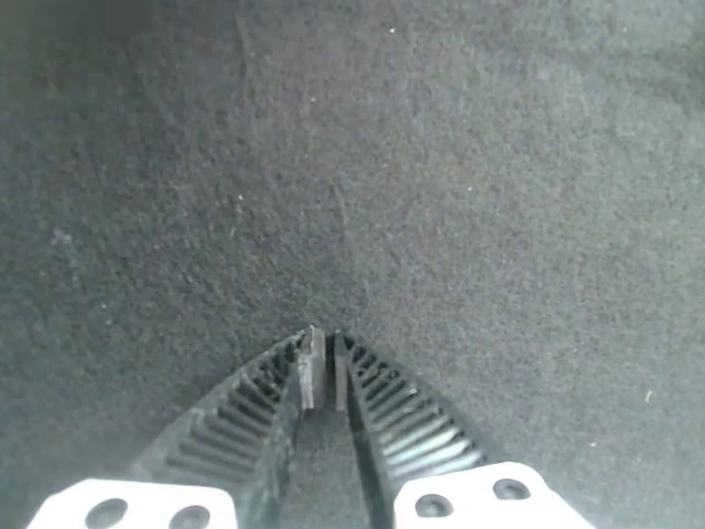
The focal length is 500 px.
Q: How far is it from the spot at pixel column 133, row 390 over to the spot at pixel column 155, row 477?
A: 0.057 m
B: 0.026 m
C: 0.012 m
A: A
Q: How far is it from the spot at pixel column 136, row 223 over to the spot at pixel column 197, row 165?
A: 0.023 m
Q: How far is it from the spot at pixel column 389, row 268 over to the spot at pixel column 371, row 66?
A: 0.027 m
B: 0.013 m
C: 0.121 m
D: 0.057 m
A: D
Q: The spot at pixel column 197, row 165 is how far from the camera?
A: 0.070 m
B: 0.098 m
C: 0.139 m
D: 0.197 m
A: C
Q: Find the distance between the spot at pixel column 136, row 223 and the camera.
A: 0.082 m
B: 0.138 m
A: B
